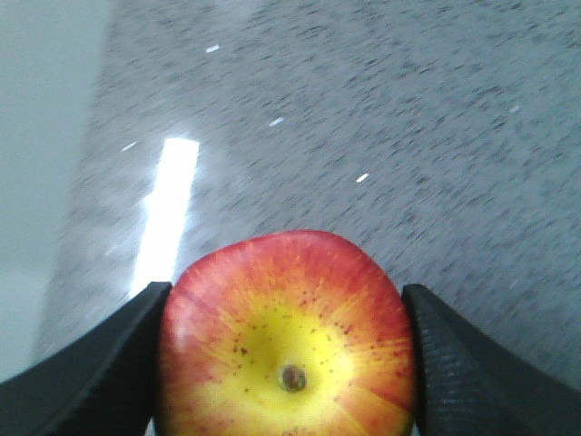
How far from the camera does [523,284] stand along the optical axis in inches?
9.12

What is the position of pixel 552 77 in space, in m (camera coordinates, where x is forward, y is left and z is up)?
(0.237, -0.137, 0.065)

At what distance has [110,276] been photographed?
10.58 inches

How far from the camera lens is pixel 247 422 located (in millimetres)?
93

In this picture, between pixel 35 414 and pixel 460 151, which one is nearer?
pixel 35 414

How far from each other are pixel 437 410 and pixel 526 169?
0.595 ft

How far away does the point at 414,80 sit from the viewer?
0.26 metres

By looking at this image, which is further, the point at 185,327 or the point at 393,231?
the point at 393,231

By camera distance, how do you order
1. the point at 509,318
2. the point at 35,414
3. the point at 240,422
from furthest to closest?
the point at 509,318 > the point at 240,422 > the point at 35,414

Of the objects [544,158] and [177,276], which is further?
[177,276]

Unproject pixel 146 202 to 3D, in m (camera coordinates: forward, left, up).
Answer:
(0.276, 0.088, 0.000)

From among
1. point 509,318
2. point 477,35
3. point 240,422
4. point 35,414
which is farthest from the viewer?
point 477,35

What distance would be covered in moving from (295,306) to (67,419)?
0.162 feet

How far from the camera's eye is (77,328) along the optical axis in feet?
0.87

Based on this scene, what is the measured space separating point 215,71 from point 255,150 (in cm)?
6.0

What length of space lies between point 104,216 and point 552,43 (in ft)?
0.90

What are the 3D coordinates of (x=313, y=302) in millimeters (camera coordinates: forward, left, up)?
(100, -5, -22)

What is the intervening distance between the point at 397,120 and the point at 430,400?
7.41 inches

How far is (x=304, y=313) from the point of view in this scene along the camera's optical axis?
0.10 m

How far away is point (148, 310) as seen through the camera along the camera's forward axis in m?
0.10

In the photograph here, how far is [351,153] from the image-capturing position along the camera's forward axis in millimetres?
259

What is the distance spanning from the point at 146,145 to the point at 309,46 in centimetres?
11.8

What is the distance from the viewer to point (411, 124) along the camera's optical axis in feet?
0.84
